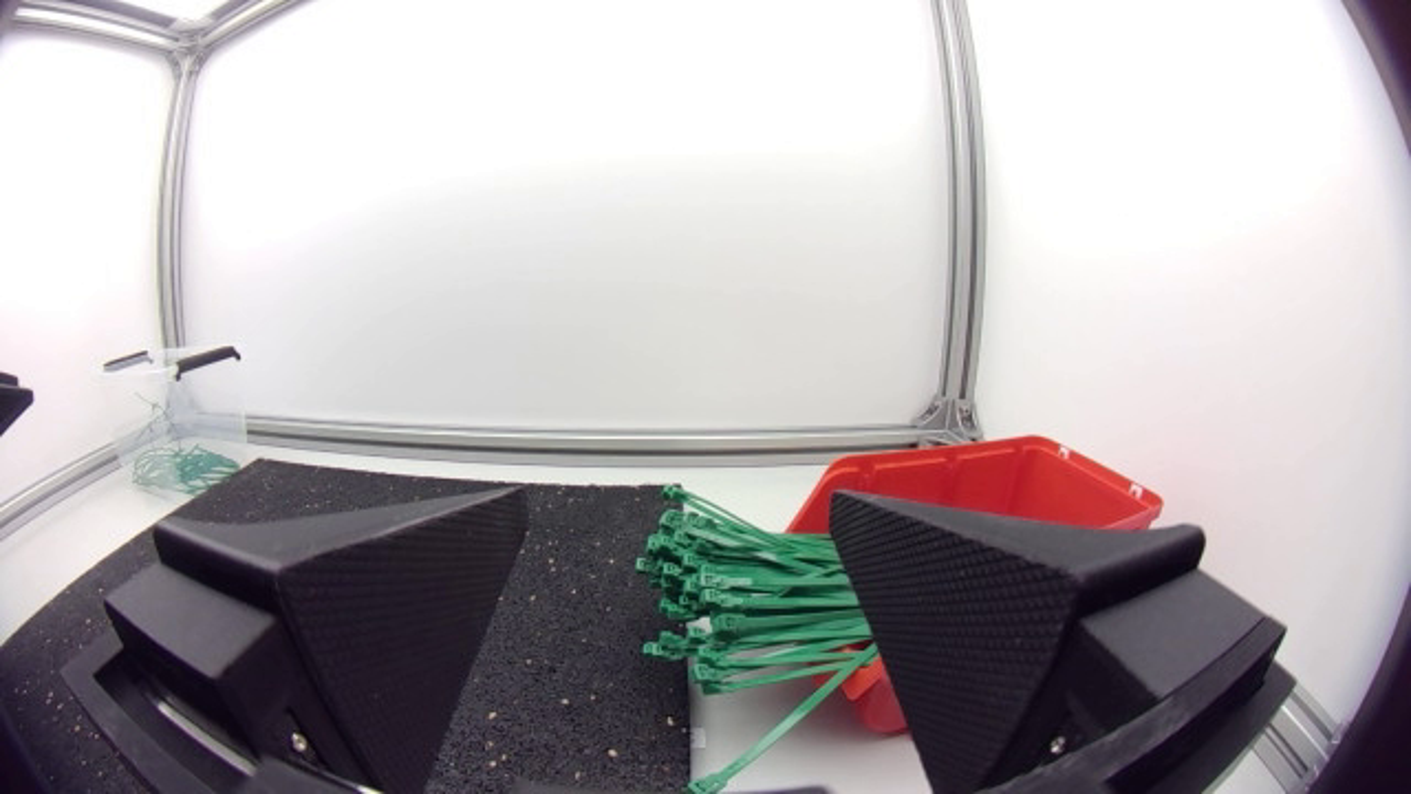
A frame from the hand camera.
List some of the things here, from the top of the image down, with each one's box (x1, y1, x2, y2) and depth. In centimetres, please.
red plastic bin: [787, 437, 1162, 732], 32.9 cm
black speckled rubber mat: [0, 461, 690, 792], 24.4 cm
green zip tie: [694, 567, 851, 591], 23.6 cm
green zip tie: [710, 609, 864, 633], 21.0 cm
green zip tie: [710, 615, 871, 646], 21.7 cm
green zip tie: [703, 624, 873, 651], 21.3 cm
green zip tie: [697, 631, 871, 664], 21.4 cm
green zip tie: [697, 642, 858, 670], 20.6 cm
green zip tie: [690, 662, 851, 695], 18.6 cm

